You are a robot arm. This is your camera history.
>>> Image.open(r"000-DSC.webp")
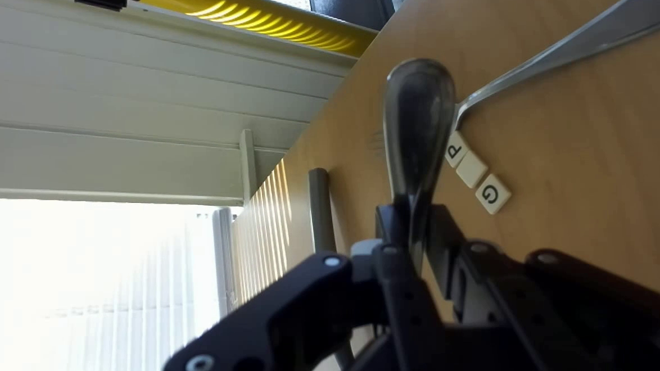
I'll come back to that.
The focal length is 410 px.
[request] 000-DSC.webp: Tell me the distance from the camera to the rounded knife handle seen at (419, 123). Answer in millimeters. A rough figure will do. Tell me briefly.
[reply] It's 151 mm away.
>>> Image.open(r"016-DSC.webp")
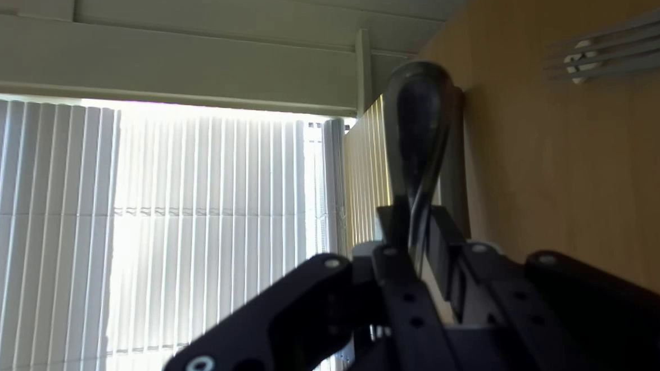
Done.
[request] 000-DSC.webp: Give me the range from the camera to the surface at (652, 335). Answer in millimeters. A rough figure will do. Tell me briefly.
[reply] That's 96 mm.
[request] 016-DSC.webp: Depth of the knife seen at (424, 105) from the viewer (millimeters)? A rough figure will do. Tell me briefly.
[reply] Close to 150 mm.
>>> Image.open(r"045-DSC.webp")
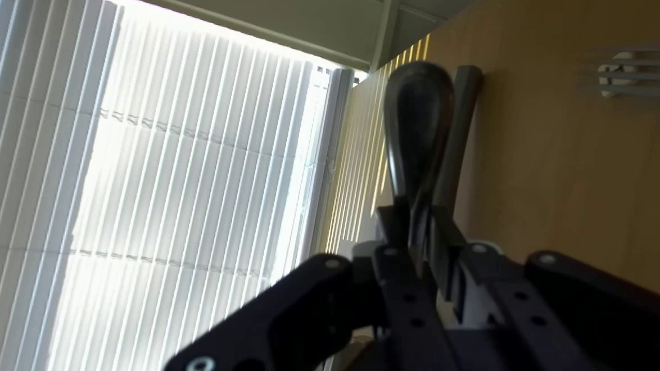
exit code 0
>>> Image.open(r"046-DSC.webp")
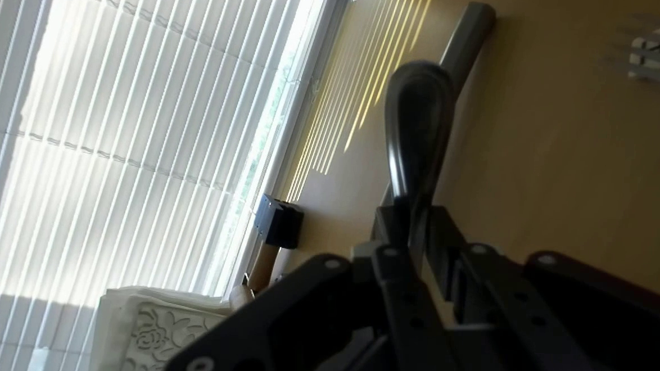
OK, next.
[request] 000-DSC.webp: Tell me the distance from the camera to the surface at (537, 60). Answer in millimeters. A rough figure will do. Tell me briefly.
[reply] Close to 229 mm.
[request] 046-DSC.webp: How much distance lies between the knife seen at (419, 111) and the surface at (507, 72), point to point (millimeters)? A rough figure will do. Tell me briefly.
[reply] I'd say 137 mm.
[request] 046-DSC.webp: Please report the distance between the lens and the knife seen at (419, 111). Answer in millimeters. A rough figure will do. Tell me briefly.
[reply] Close to 151 mm.
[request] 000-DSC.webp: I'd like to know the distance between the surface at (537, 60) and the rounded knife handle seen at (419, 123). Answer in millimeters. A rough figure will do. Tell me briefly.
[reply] It's about 124 mm.
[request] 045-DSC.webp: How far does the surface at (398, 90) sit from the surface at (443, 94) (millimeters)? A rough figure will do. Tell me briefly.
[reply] Somewhere around 17 mm.
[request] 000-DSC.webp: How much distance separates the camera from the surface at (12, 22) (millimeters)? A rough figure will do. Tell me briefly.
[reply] It's roughly 764 mm from the lens.
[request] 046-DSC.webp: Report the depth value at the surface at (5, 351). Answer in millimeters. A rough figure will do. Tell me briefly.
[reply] It's roughly 626 mm from the lens.
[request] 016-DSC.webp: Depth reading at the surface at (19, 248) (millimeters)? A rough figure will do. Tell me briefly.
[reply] The surface at (19, 248) sits about 612 mm away.
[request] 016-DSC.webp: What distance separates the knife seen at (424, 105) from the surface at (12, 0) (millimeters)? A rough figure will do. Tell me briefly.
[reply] About 773 mm, straight-line.
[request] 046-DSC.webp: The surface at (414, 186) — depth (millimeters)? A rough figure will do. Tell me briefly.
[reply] About 154 mm.
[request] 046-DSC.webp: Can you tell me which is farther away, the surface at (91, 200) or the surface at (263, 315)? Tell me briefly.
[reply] I think the surface at (91, 200).
